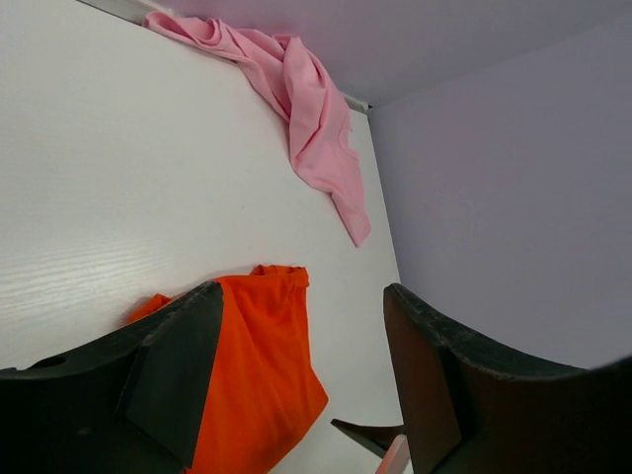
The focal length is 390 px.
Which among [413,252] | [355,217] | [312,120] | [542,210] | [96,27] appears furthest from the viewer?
[413,252]

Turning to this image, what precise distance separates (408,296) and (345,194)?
0.559m

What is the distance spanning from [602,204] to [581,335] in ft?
0.818

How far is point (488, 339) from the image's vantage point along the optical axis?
0.285ft

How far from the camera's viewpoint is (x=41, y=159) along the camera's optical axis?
294 mm

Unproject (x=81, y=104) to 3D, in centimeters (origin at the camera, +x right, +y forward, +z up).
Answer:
(-20.3, 32.7, 11.8)

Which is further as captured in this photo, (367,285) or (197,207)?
(367,285)

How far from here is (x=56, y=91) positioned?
12.27 inches

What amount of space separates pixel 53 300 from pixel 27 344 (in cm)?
3.4

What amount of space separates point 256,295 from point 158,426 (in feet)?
1.110

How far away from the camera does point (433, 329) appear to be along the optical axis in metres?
0.093

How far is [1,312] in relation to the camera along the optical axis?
0.846 feet

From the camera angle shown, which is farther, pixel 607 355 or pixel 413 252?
pixel 413 252

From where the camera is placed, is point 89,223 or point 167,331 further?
point 89,223

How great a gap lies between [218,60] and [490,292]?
26.74 inches

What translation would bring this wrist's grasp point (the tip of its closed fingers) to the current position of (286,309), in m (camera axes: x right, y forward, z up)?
(-0.033, 0.319, -0.065)

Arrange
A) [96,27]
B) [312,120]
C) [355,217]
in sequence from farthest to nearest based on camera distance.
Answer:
[355,217], [312,120], [96,27]

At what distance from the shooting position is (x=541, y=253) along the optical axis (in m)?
0.756

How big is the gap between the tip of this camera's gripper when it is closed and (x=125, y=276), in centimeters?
24.7

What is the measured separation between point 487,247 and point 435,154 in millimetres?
228

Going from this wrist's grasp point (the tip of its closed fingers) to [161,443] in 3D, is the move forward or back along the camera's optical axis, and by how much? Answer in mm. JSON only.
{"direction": "back", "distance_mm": 59}

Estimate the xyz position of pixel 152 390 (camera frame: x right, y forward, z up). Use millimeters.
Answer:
(-37, 86, -33)

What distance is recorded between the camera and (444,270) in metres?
0.860

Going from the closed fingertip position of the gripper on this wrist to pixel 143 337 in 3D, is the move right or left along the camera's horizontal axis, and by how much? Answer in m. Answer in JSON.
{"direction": "left", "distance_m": 0.035}

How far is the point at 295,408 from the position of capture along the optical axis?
444mm

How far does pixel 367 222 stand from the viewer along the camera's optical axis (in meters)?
0.739

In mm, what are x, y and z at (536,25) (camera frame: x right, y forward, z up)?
(361, 633, 360)
